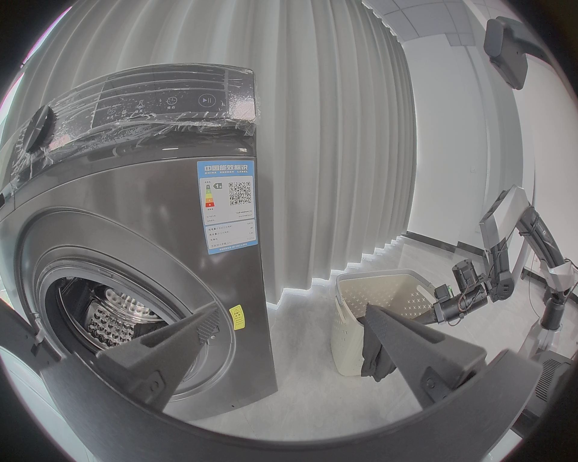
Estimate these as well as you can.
Point column 245, row 248 — depth?
Options: 7.9 inches | 5.4 inches | 3.7 inches
=> 7.9 inches
Depth estimate for point column 188, row 107, please.
Options: 4.5 inches | 2.1 inches | 0.9 inches | 0.4 inches
=> 4.5 inches
What is the true 3D distance from point column 188, row 107 to point column 311, row 205?
Options: 13.8 inches | 56.3 inches | 27.9 inches | 6.9 inches
=> 27.9 inches
Is point column 311, row 205 less than 19 inches out from the lens?
Options: Yes | No
=> No
Would you say point column 346, row 363 or point column 259, row 320 is farther from the camera?
Options: point column 259, row 320 | point column 346, row 363
=> point column 346, row 363
